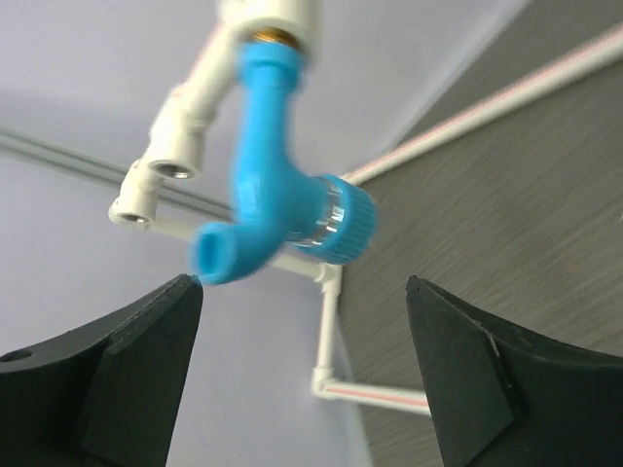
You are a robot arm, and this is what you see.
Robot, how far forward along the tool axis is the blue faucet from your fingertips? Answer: around 2.0 cm
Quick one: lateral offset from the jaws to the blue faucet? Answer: 0.8 cm right
